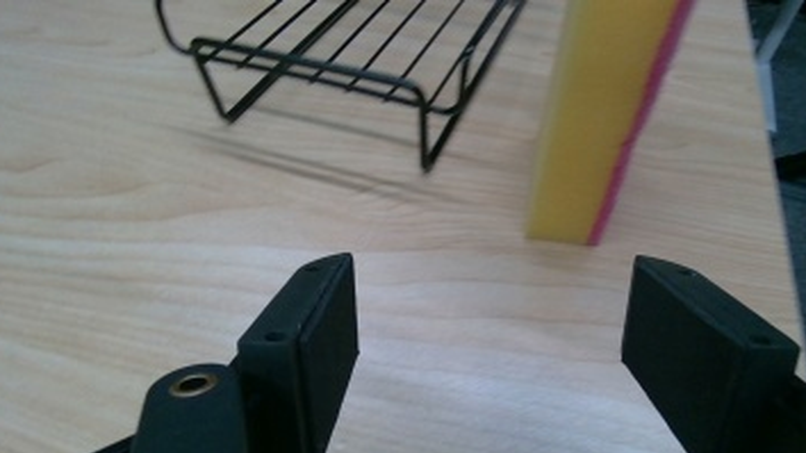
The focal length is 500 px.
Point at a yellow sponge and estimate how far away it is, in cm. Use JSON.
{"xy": [620, 33], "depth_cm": 13.0}
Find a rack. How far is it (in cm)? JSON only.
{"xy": [385, 51], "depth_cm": 28.9}
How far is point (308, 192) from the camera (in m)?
0.218
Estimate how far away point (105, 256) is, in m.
0.196
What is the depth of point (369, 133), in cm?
24.3
